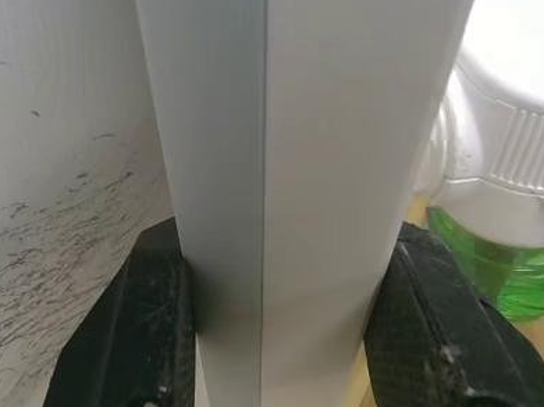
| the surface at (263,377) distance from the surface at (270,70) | 56 mm |
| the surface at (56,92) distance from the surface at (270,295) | 50 mm |
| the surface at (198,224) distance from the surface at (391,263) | 27 mm |
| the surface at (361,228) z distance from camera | 68 mm |
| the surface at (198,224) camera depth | 68 mm |
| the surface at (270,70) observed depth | 53 mm |
